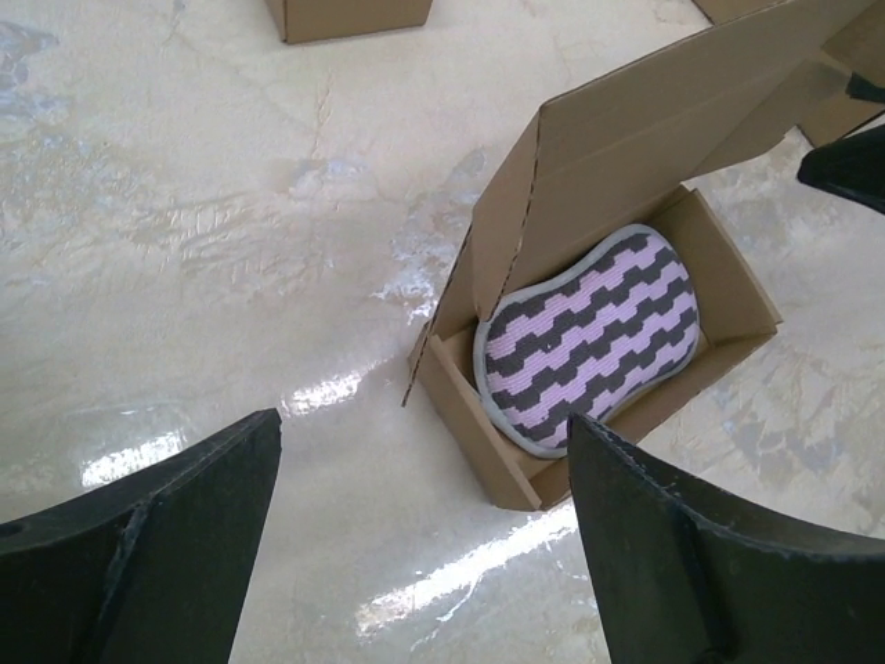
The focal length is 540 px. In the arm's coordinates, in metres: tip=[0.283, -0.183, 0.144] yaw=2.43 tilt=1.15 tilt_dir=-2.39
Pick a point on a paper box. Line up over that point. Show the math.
Paper box: at (840, 114)
Spot straight below the gripper: (369, 458)
Offset right in the picture: about 0.325 m
Offset up in the picture: about 0.248 m
Picture right, in the arm's axes = (cos(yaw), sin(yaw)) = (cos(2.43), sin(2.43)) = (-0.757, 0.653)
Picture up, in the arm's axes = (-sin(yaw), cos(yaw)) = (-0.653, -0.757)
Move = offset right * picture right + offset up * picture up = 0.325 * (-0.757, 0.653) + 0.248 * (-0.653, -0.757) = (-0.408, 0.024) m
Target = tip + move = (0.283, -0.183) + (-0.408, 0.024) = (-0.125, -0.159) m
Distance to move = sqrt((-0.408)^2 + 0.024^2) = 0.409 m
Already lined up (within 0.02 m)? 0.409 >= 0.02, so no
